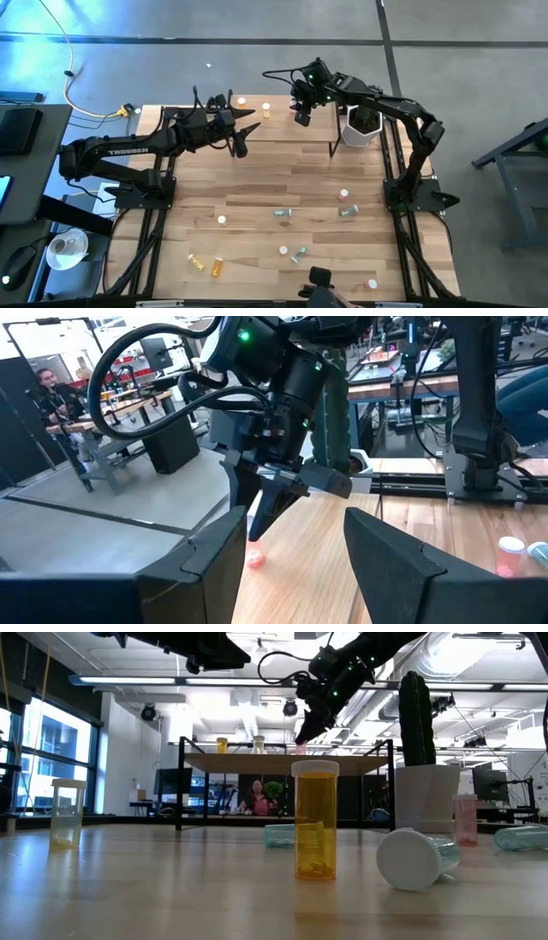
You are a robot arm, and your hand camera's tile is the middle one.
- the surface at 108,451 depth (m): 3.15
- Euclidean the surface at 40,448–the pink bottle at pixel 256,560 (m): 5.03
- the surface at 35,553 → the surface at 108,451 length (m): 1.23
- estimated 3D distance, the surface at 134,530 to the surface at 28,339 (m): 3.35
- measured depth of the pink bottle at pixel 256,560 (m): 0.33
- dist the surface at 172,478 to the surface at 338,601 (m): 3.16
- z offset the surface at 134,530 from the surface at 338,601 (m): 2.09
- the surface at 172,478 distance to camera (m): 3.17
